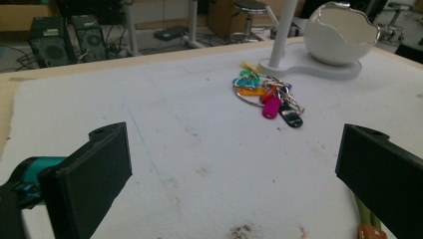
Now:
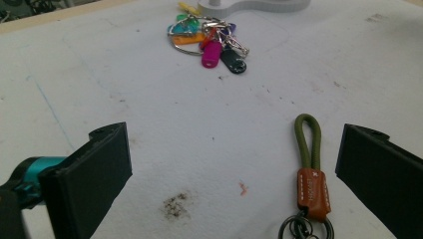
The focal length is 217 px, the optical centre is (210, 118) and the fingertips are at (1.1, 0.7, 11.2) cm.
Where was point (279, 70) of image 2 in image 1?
[333, 130]
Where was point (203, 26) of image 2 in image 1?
[264, 83]
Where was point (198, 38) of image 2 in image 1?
[258, 92]
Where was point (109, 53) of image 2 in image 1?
[184, 94]
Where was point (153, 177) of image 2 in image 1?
[221, 205]
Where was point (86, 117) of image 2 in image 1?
[165, 143]
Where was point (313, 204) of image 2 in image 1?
out of view
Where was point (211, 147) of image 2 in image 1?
[273, 189]
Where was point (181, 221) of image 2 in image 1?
out of view
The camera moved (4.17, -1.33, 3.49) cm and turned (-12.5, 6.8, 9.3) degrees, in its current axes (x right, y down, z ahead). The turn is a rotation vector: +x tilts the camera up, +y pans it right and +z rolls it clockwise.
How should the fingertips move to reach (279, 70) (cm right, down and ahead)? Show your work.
In image 1: (333, 130)
Lens distortion: small
Corrected for the turn = (333, 130) rotated by (12.5, -6.8, -9.3) degrees = (300, 66)
Disparity in x = 300 - 279 = 21 px
Pixels from centre = 300 - 210 = 90 px
Depth = (focal length · move right - pixels from centre · move ahead) / disparity = (217 · 4.17 - 90 · 3.49) / 21 = (904.89 - 314.1) / 21 = 590.79 / 21 = 28.1 cm
Right of the camera = (x - centre x) · depth / focal length = (279 - 210) · 28.1 / 217 = 8.9 cm
Down from the camera = (y - centre y) · depth / focal length = (70 - 118) · 28.1 / 217 = -6.2 cm
Offset = (right, down, depth) - fingertips = (8.9, -6.2, 28.1) - (1.1, 0.7, 11.2) = (7.8, -6.9, 16.9) cm
Is that point where the fingertips would close? no
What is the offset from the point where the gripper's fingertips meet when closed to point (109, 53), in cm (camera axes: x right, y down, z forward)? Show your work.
In image 1: (184, 94)
Lens distortion: small
Corrected for the turn = (184, 94) rotated by (12.5, -6.8, -9.3) degrees = (148, 50)
Disparity in x = 148 - 109 = 39 px
Pixels from centre = 148 - 210 = -62 px
Depth = (focal length · move right - pixels from centre · move ahead) / disparity = (217 · 4.17 - (-62) · 3.49) / 39 = (904.89 - (-216.38)) / 39 = 1121.27 / 39 = 28.8 cm
Right of the camera ≈ -13.5 cm
Down from the camera ≈ -8.8 cm
Offset = (right, down, depth) - fingertips = (-13.5, -8.8, 28.8) - (1.1, 0.7, 11.2) = (-14.6, -9.5, 17.6) cm
Is that point where the fingertips would close? no
